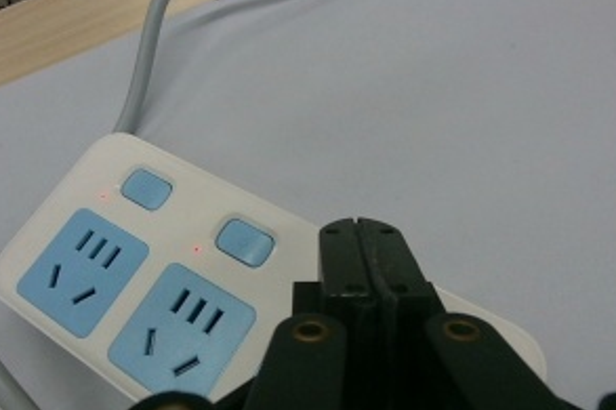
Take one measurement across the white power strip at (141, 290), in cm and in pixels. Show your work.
Real size ≈ 6.9 cm
Endpoints: (92, 367), (216, 177)
Size in pixels = √((216 − 92)² + (367 − 177)²) = 227 px
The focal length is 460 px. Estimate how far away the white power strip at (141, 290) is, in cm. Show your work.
Depth = focal length × real size ÷ size in pixels = 460 × 6.9 ÷ 227 = 14.0 cm
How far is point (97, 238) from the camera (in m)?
0.149
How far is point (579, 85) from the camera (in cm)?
18.6
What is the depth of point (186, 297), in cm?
13.7
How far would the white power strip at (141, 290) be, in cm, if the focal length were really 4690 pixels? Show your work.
Depth = focal length × real size ÷ size in pixels = 4690 × 6.9 ÷ 227 = 142.6 cm
